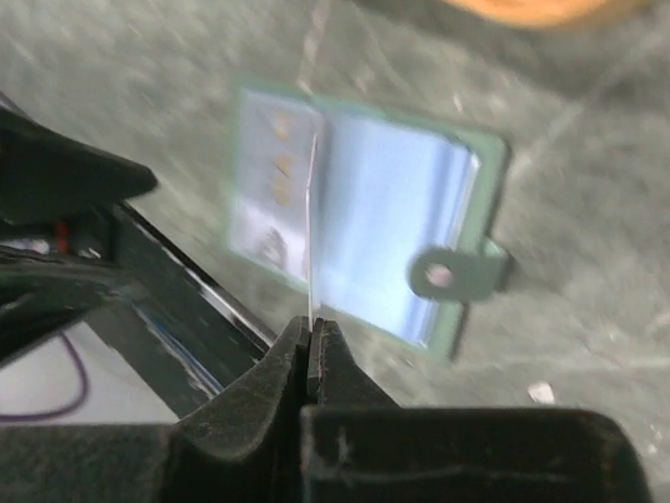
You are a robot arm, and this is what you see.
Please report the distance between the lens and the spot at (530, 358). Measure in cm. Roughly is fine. From the lens, the spot at (530, 358) is about 22cm away.
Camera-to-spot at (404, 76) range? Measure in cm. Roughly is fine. The depth of the spot at (404, 76) is 24cm.
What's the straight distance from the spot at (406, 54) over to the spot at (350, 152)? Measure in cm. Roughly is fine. The segment joining the spot at (406, 54) and the spot at (350, 152) has a length of 5cm.
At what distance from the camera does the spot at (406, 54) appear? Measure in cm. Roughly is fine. Relative to the camera, the spot at (406, 54) sits at a depth of 24cm.
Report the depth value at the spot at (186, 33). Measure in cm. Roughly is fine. The spot at (186, 33) has a depth from the camera of 32cm.
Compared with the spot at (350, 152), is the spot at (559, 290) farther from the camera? no
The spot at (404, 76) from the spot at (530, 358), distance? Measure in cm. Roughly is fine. A string stretched from the spot at (404, 76) to the spot at (530, 358) would measure 13cm.
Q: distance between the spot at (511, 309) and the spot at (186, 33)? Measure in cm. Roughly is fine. The spot at (511, 309) and the spot at (186, 33) are 24cm apart.
